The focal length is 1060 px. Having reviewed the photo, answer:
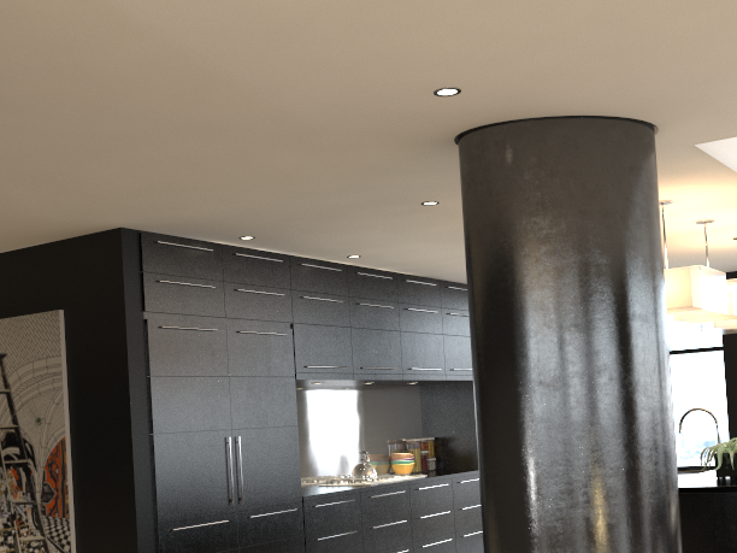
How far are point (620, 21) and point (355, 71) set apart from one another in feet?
2.98

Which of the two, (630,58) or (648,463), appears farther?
(648,463)

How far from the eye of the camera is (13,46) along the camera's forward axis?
337 centimetres

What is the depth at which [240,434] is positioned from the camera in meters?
6.82

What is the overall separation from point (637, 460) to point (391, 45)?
2.01 m

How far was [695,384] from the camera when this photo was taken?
10237 mm

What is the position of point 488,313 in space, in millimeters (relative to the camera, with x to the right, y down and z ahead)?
(506, 160, 4504)

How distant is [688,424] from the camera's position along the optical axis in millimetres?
10232

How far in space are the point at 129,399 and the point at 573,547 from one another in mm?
2899

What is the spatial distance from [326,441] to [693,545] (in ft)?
12.5

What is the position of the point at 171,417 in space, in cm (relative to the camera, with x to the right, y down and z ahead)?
(-118, 84, 632)

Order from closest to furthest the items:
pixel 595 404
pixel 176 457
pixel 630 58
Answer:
1. pixel 630 58
2. pixel 595 404
3. pixel 176 457

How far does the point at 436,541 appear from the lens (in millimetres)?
8721

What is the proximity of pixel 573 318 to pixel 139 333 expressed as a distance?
285 centimetres

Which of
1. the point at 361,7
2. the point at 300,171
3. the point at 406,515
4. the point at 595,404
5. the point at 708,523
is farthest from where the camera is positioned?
the point at 406,515

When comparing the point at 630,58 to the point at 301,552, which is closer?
the point at 630,58

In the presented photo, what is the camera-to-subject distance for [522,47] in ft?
12.0

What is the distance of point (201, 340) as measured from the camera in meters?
6.64

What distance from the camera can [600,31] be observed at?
3562 millimetres

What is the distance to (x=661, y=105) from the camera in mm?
4442

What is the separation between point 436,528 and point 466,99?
210 inches

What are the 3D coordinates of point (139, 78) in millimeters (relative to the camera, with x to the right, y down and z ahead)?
(-786, -670, 3737)
